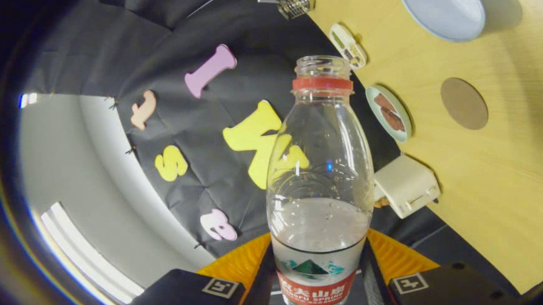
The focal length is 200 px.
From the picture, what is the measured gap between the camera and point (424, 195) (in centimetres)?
42.8

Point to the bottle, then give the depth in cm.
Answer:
[319,192], 8.8 cm

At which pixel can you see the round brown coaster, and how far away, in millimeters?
(464, 103), 183 millimeters

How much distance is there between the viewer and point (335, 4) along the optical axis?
12.47 inches

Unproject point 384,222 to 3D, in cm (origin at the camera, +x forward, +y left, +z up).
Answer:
(73.3, -48.2, -37.0)

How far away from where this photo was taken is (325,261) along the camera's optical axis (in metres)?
0.089

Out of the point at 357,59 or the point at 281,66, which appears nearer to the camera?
the point at 357,59

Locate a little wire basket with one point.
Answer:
[296, 4]

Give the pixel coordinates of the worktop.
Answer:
[533, 179]

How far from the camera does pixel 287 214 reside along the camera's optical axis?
94 mm

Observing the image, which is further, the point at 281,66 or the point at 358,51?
the point at 281,66

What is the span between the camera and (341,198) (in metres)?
0.087

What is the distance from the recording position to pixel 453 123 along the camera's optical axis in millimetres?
240

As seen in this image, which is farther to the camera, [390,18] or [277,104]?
[277,104]

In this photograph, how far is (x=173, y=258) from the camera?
1.164m

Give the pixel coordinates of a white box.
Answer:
[407, 184]

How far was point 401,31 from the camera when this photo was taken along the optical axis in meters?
0.213

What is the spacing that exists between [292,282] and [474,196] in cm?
44.9

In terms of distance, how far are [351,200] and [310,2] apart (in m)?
0.594

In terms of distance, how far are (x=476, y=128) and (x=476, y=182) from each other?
0.154m

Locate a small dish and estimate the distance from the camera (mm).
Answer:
[389, 113], 458 mm

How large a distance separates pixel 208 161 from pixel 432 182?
890mm

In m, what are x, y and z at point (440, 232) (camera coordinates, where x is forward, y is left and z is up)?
(0.670, -0.832, -0.501)
